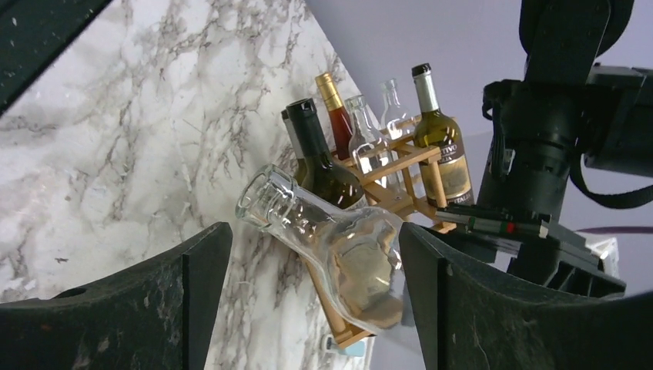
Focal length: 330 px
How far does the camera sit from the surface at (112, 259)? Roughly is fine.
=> 32 centimetres
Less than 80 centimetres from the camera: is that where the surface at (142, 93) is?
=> Yes
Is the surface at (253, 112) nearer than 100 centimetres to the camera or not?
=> Yes
